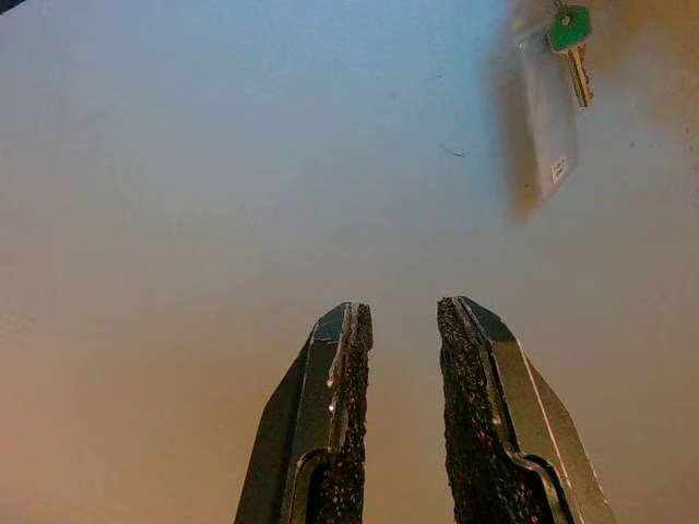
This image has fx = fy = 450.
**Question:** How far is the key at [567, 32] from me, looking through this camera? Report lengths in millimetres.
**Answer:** 221

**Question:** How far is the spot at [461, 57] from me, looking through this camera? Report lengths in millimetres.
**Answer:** 241

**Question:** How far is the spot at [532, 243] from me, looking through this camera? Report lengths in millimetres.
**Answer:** 284

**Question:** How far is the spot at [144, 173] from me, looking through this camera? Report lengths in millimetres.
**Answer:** 266

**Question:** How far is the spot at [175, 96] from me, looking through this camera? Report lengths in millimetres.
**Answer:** 250

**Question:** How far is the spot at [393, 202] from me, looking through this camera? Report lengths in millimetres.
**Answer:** 273

